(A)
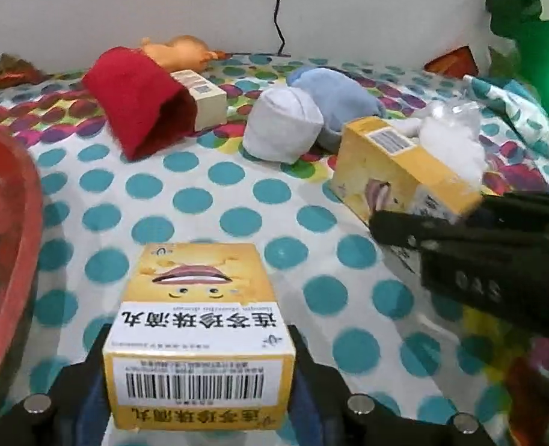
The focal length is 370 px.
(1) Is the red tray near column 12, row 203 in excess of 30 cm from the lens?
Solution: no
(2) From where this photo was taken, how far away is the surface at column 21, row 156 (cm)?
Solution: 18.1 cm
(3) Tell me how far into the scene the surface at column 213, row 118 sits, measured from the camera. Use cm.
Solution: 27.4 cm
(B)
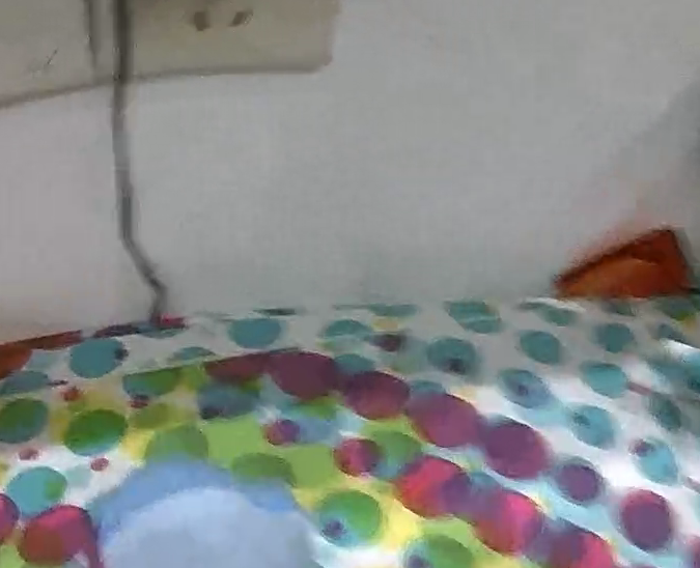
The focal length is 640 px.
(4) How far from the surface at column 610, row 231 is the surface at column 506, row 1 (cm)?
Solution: 14.0 cm
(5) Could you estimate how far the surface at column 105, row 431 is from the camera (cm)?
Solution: 22.4 cm
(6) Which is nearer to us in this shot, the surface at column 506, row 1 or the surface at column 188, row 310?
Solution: the surface at column 506, row 1
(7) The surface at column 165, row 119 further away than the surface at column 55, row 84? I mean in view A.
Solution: no
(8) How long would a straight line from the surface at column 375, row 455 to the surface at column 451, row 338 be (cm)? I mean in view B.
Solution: 8.2 cm
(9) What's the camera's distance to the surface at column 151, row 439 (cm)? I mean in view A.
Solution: 12.4 cm
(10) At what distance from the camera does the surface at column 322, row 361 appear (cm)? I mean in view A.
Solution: 16.0 cm
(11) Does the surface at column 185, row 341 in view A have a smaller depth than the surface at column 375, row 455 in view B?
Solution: yes
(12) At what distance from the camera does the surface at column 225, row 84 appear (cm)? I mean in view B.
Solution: 23.4 cm
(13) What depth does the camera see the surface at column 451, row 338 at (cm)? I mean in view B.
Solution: 28.9 cm
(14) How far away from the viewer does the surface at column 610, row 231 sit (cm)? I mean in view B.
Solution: 32.5 cm
